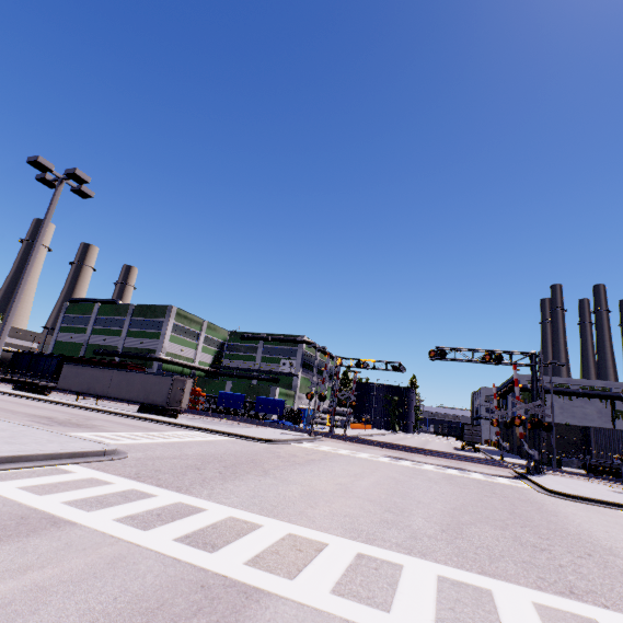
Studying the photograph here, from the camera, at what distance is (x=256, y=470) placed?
43.1ft

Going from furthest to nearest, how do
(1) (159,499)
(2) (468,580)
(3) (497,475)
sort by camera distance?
(3) (497,475), (1) (159,499), (2) (468,580)

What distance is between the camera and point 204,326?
2426 inches

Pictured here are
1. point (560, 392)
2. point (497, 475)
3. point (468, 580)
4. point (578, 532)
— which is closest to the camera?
point (468, 580)

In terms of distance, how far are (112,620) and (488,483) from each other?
64.8ft

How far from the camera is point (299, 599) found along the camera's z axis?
15.1ft

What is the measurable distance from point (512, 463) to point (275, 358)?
136ft

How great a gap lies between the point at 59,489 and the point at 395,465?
17341 mm

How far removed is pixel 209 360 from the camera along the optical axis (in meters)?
63.6

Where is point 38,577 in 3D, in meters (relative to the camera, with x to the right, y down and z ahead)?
(-3.35, 3.29, 4.27)

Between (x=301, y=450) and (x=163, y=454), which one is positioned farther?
(x=301, y=450)

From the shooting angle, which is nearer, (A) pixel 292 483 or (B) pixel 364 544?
(B) pixel 364 544

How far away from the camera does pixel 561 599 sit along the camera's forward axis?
5.74m

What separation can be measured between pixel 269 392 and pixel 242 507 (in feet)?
151

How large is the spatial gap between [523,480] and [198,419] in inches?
1095

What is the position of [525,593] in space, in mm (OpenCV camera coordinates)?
(3510, 4678, 5750)

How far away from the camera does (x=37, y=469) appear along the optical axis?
9073 millimetres

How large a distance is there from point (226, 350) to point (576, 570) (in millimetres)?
64674

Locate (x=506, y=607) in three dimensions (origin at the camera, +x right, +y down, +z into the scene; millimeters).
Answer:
(2904, 4438, 5211)

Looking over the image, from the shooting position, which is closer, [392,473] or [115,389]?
[392,473]

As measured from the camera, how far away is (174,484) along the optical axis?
9469 millimetres

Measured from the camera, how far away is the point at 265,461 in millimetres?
15438

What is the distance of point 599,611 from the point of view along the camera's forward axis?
550 centimetres
